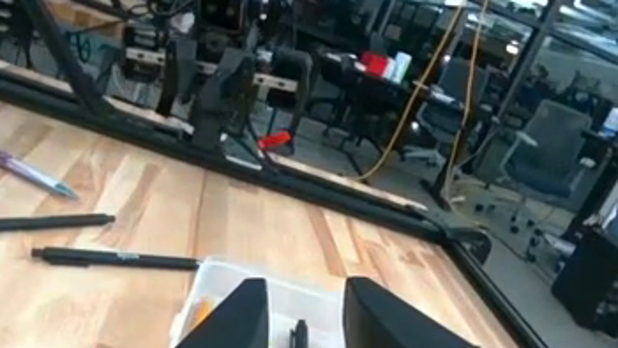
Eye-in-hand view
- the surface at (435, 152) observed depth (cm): 459.5
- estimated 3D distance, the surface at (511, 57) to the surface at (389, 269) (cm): 426.5
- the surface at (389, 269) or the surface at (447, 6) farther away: surface at (447, 6)
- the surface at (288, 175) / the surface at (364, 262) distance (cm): 19.4
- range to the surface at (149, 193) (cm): 60.7
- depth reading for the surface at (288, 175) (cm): 80.0
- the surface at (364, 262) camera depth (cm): 66.0
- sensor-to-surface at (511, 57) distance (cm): 456.2
